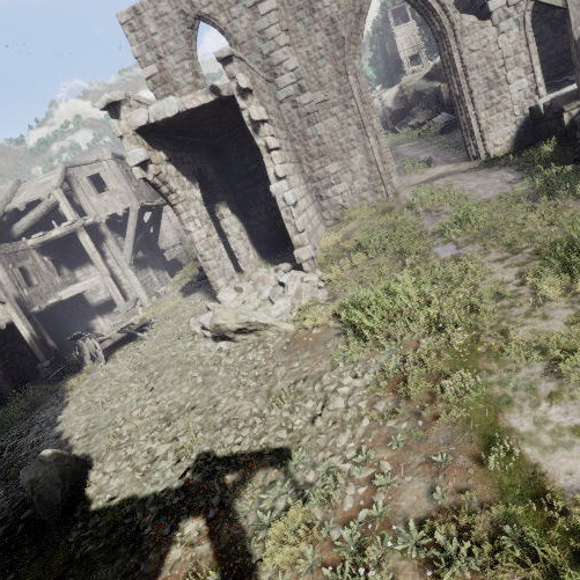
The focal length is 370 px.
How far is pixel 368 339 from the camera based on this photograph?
6816 mm

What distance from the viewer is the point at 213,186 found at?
46.5 feet

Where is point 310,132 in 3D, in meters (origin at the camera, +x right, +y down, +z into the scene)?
(0.89, -6.38, 14.90)

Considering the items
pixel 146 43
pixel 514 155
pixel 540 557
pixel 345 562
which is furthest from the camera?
pixel 146 43

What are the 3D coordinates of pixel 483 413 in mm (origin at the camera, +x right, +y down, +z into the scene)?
(2296, 1463, 4257)

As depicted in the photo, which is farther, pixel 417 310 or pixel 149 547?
pixel 417 310

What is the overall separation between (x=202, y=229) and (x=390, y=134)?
29.9 meters

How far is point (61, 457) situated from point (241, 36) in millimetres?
14871

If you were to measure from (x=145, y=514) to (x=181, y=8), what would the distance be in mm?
16696

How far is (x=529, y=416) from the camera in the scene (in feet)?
12.9

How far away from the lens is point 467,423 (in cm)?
427

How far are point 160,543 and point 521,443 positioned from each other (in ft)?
14.6

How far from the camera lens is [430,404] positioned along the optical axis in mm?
4806

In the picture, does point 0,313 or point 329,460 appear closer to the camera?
point 329,460

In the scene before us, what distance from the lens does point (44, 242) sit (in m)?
19.0

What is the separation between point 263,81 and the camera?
13.2 metres

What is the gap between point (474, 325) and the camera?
567 cm

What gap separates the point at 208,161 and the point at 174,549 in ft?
43.0

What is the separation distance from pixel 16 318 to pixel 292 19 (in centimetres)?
1564

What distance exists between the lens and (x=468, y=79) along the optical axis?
13.5m

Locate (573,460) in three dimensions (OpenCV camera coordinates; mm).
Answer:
(2651, 1586, 3308)

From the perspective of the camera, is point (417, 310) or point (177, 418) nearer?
point (417, 310)

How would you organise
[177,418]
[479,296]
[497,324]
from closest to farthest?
1. [497,324]
2. [479,296]
3. [177,418]
